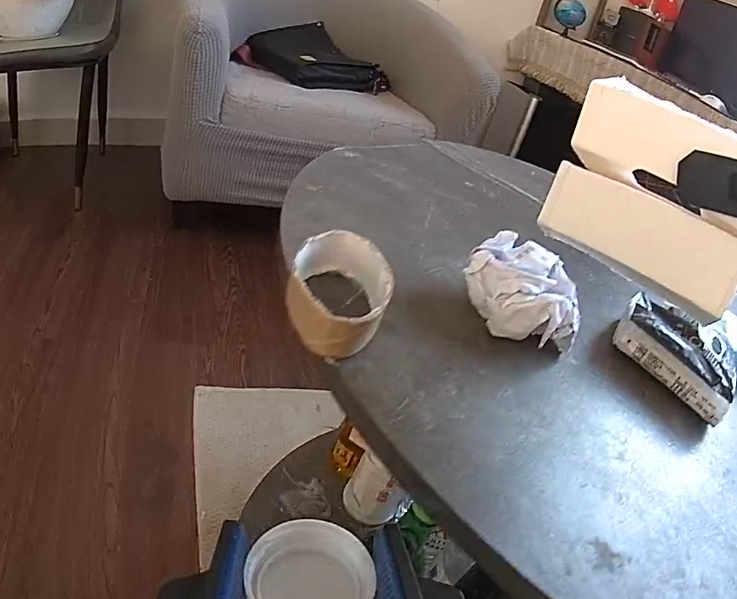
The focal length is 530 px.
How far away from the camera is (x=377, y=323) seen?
0.189 meters

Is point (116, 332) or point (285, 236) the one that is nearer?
point (285, 236)

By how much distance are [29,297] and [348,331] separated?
0.961m

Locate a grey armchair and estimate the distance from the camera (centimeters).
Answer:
(314, 97), 109.7 centimeters

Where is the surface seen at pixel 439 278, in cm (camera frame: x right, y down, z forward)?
(3.4, -1.1, 25.2)

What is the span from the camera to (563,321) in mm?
210

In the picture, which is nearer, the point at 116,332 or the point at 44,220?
the point at 116,332

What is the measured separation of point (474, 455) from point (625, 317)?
137 millimetres

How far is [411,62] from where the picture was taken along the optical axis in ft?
4.085

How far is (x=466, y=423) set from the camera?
0.176 m

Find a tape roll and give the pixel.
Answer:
(340, 306)

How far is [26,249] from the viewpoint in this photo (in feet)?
3.273

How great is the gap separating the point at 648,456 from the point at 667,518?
32 millimetres

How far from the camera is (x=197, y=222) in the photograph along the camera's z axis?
1.243 meters

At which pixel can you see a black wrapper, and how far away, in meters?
(685, 353), 0.230 meters

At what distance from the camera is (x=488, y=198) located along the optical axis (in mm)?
373

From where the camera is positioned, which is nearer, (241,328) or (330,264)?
(330,264)

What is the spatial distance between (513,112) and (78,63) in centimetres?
126.9

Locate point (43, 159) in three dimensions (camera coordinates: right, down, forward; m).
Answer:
(-0.977, -0.487, 1.371)

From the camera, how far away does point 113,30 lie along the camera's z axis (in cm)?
112.9

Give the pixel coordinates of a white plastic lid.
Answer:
(310, 584)
